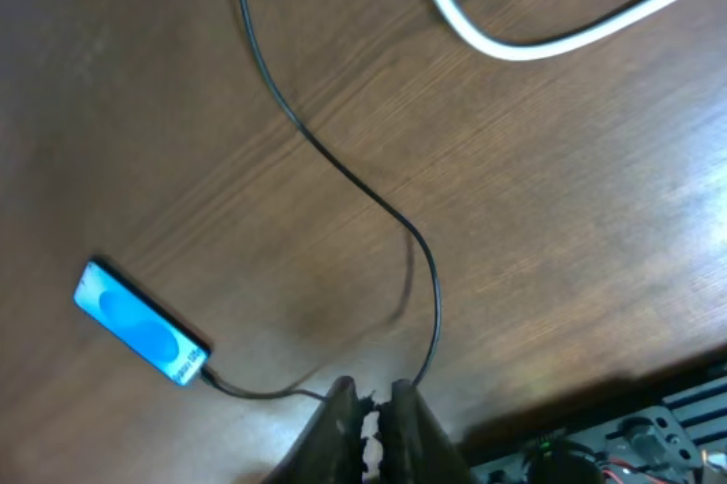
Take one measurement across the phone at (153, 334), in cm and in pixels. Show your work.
Actual span ≈ 15.9 cm
Edges: (82, 275), (197, 371)
Span in the image = √((197 − 82)² + (371 − 275)²) = 150 px
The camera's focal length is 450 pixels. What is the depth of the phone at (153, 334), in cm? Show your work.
Distance = focal length × actual span ÷ span in the image = 450 × 15.9 ÷ 150 = 47.7 cm
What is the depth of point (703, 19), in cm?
25.7
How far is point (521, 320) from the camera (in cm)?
36.3
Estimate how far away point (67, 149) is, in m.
0.416
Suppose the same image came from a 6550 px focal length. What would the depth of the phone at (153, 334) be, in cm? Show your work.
Distance = focal length × actual span ÷ span in the image = 6550 × 15.9 ÷ 150 = 694.3 cm
